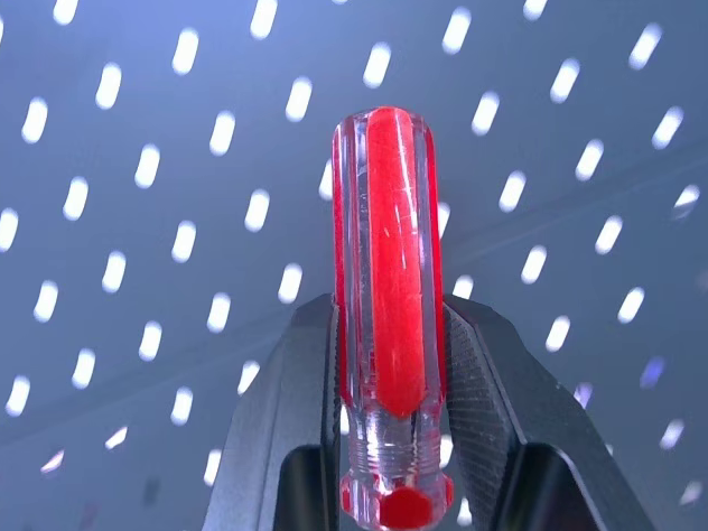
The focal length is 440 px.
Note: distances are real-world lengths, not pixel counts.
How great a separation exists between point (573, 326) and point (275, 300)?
0.285 feet

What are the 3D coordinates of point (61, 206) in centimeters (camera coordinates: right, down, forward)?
(-8.3, -1.7, 12.3)

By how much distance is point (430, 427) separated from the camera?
0.083 m

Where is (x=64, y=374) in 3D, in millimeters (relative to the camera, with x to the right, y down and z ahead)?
(-86, 33, 130)

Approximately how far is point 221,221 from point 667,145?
0.416 feet

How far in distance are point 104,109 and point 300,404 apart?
10.5cm

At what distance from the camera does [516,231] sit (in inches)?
4.97

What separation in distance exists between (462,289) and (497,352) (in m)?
0.056

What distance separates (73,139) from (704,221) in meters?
0.179

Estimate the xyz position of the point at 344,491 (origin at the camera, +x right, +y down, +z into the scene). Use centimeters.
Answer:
(-0.2, 4.6, 8.8)

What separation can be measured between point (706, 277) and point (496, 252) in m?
0.061

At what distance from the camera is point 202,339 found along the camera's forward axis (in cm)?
12.9

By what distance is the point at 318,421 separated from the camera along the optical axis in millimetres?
61

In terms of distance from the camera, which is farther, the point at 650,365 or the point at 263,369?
the point at 650,365

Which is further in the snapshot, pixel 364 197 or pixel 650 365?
pixel 650 365

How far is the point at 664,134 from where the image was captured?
0.402 ft

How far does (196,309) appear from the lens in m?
0.128

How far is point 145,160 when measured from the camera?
0.122 metres

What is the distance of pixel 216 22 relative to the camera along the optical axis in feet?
0.389

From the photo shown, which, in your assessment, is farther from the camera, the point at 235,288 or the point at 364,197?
the point at 235,288

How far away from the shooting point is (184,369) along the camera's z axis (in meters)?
0.130
